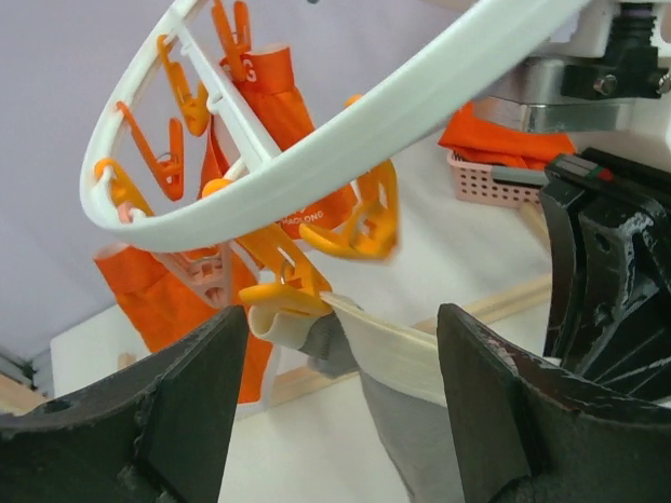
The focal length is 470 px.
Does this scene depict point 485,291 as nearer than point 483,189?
Yes

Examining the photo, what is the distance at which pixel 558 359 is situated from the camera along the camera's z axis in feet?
0.668

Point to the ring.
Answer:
(346, 135)

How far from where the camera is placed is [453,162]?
638 millimetres

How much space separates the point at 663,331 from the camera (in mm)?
186

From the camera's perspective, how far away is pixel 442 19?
68.4 cm

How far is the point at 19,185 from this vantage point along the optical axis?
0.559m

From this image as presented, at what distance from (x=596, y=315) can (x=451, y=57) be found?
0.122 meters

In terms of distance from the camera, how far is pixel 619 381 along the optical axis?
194 mm

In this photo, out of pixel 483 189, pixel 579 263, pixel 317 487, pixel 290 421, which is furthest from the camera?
pixel 483 189

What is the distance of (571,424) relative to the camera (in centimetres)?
6.1

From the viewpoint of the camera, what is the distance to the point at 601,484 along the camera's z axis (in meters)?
0.055

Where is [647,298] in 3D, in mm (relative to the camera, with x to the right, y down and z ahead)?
(117, 18, 171)

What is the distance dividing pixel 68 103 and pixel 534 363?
58.4 centimetres

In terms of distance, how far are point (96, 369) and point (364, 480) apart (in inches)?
16.17

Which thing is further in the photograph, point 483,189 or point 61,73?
point 483,189

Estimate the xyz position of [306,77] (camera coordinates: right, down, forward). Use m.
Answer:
(-0.040, -0.241, 0.646)

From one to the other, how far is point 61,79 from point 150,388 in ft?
1.787
